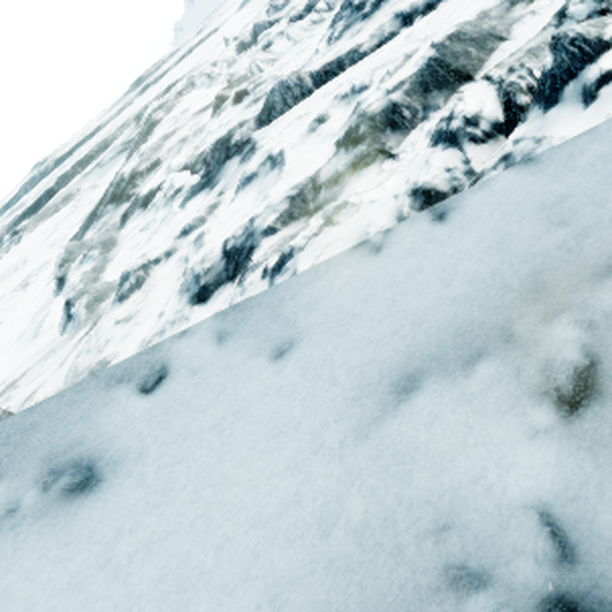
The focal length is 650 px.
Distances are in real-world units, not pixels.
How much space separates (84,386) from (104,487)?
15.3 inches

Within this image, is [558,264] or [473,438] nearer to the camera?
[473,438]

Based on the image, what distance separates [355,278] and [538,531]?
89 cm

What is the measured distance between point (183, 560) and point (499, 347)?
0.76 m

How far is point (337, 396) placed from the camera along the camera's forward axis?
4.96 ft

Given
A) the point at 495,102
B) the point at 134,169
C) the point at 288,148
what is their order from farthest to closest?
1. the point at 134,169
2. the point at 288,148
3. the point at 495,102

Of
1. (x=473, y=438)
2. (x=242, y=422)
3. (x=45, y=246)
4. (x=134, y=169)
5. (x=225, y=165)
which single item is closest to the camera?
(x=473, y=438)

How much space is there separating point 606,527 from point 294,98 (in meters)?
5.41

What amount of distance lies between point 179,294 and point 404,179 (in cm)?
198

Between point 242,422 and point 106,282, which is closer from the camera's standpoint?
point 242,422

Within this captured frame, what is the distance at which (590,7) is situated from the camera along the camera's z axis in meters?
2.86

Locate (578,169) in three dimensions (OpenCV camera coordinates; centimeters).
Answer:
(78, -39, 172)

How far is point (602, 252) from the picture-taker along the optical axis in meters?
1.46

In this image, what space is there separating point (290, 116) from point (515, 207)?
171 inches

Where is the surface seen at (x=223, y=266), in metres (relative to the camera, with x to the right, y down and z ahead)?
(-0.47, -0.26, 4.19)

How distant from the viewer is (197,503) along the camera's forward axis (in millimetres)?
1469

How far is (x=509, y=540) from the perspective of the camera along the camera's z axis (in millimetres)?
1074

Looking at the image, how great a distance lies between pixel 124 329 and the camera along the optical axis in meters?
4.79

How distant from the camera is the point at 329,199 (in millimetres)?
3824

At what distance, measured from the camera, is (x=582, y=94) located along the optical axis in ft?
7.39

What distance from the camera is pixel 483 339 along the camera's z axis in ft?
4.63

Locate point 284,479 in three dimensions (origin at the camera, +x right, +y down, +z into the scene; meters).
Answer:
(-0.03, 0.35, 1.41)

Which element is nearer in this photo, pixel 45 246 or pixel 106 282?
pixel 106 282
